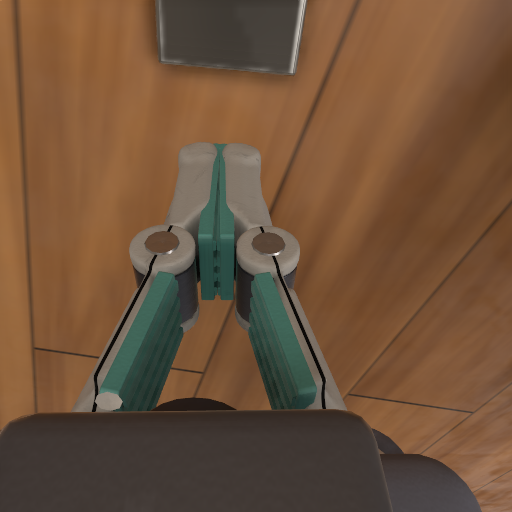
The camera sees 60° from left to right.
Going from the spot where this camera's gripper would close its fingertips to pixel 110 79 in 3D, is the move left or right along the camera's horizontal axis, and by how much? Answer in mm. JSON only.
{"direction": "left", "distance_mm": 54}

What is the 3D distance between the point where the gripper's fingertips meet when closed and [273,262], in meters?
0.044

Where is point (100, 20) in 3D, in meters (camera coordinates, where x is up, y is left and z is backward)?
(0.097, 0.064, -0.181)

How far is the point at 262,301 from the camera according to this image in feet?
0.306

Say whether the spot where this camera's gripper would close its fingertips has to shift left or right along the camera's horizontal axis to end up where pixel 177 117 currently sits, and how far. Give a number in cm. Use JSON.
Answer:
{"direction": "left", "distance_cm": 2.6}

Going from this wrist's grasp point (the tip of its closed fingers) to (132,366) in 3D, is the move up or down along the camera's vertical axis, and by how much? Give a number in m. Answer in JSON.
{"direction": "down", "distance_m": 0.037}

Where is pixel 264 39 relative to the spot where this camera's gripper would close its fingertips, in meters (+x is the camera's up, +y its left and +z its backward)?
(0.072, -0.015, -0.047)

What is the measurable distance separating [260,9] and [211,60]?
2.8cm

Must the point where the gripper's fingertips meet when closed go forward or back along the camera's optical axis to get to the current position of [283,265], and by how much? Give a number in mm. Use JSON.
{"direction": "back", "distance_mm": 37}

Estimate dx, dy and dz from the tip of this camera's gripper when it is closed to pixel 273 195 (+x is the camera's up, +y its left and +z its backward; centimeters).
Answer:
(1.6, -2.1, -10.7)

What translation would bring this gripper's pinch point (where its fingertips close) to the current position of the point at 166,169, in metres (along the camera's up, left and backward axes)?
(0.028, 0.035, -0.094)

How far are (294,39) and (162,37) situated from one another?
0.178 ft

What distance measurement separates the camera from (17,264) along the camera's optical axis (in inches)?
10.73

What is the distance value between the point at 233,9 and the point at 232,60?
19 mm

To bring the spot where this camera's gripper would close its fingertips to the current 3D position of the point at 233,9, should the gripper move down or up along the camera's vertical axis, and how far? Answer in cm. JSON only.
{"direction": "up", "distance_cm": 8.0}

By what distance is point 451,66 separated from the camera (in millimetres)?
197

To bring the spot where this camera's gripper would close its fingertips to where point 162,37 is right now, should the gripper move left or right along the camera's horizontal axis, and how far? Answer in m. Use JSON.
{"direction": "left", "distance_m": 0.027}

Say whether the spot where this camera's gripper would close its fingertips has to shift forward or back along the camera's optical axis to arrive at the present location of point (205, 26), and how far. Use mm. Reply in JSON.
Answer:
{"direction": "forward", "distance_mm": 43}

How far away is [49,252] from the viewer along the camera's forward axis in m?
0.266

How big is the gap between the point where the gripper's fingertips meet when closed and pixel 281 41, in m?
0.089
